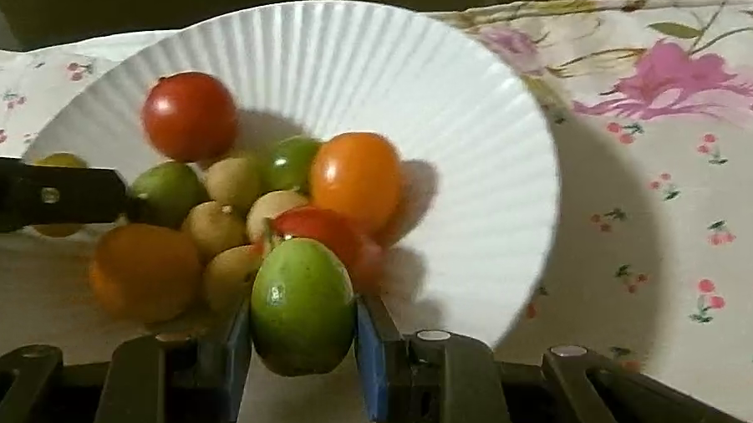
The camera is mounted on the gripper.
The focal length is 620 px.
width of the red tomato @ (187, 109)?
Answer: around 3.8 cm
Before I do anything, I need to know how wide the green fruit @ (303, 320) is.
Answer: around 2.2 cm
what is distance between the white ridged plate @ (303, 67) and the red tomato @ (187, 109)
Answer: around 6.1 cm
